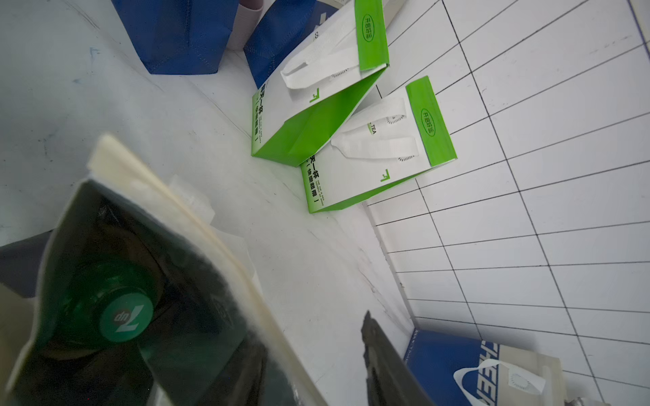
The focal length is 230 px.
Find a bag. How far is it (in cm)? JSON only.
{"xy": [393, 141], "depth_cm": 32.7}
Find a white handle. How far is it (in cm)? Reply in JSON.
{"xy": [536, 381], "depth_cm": 37.1}
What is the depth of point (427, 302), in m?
0.587
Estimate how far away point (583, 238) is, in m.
0.362
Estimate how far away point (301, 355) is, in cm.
38.9
